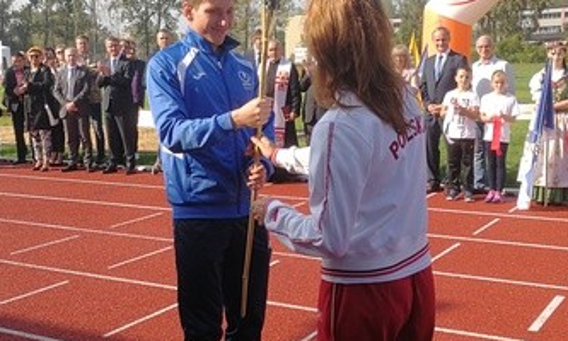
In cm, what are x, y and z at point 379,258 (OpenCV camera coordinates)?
(30, 28, 248)

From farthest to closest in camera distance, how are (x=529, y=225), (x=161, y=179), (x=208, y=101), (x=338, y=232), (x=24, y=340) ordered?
1. (x=161, y=179)
2. (x=529, y=225)
3. (x=24, y=340)
4. (x=208, y=101)
5. (x=338, y=232)

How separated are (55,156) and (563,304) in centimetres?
1013

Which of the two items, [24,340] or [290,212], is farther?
[24,340]

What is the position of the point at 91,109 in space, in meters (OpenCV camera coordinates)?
(-3.41, -1.07, 13.26)

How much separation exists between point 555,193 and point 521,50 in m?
49.1

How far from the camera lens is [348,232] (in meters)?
2.41

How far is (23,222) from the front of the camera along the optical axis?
9.32 m

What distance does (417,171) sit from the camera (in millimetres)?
2605

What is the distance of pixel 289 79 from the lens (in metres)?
11.6

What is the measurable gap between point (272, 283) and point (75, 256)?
2249mm

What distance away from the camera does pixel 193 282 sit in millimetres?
3240

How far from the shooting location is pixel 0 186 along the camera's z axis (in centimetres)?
1207

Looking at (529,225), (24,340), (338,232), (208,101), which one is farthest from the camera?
(529,225)

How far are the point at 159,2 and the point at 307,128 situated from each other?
59041 mm

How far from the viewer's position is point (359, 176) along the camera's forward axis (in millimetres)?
2385

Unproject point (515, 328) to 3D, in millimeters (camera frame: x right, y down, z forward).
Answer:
(1629, 1115, 5524)

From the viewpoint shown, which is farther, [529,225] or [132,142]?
[132,142]

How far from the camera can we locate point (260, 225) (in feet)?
11.3

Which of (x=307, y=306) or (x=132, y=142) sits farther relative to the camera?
(x=132, y=142)

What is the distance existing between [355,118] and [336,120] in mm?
58

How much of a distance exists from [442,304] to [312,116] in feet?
18.2

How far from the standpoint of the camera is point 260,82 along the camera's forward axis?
10.6ft
